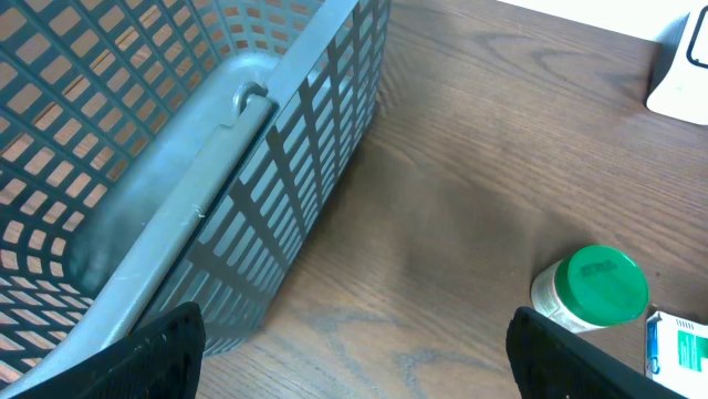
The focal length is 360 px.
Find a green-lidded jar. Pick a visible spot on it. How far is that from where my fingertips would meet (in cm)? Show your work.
Where the fingertips would meet: pixel (353, 327), depth ≈ 9.5 cm
Green-lidded jar: pixel (591, 289), depth ≈ 29.7 cm
Forward = object depth - fingertip depth = 29.7 - 9.5 = 20.2 cm
Right of the fingertips ≈ 19.7 cm
Down from the fingertips ≈ 4.1 cm
Distance = √(forward² + right² + down²) = √(20.2² + 19.7² + 4.1²) = 28.5 cm
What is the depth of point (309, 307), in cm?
38.3
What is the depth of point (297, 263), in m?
0.404
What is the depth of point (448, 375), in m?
0.350
